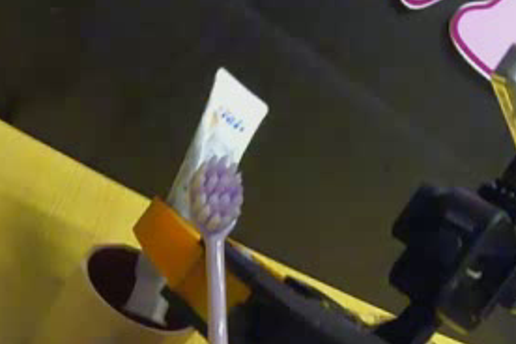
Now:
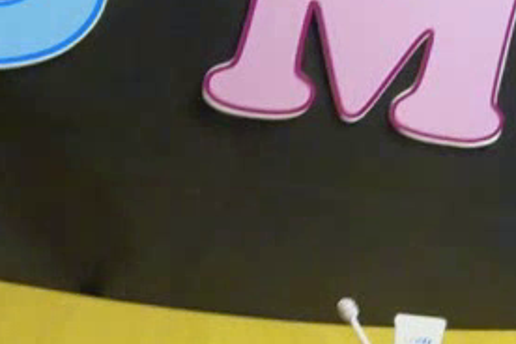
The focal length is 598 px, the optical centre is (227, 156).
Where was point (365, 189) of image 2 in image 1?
[386, 99]
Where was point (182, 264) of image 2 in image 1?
[121, 115]
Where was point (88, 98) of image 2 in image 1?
out of view
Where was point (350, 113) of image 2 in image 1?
out of view
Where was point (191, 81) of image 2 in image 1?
out of view
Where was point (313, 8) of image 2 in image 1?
out of view
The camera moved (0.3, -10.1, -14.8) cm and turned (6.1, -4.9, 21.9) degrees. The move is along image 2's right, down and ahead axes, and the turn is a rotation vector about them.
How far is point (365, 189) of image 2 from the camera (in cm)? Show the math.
In image 1: (386, 99)
Lens distortion: too large to triangulate
Depth by eye ≈ 67.6 cm
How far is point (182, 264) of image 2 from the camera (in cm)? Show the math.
In image 1: (121, 115)
Lens distortion: too large to triangulate
Depth by eye ≈ 70.3 cm
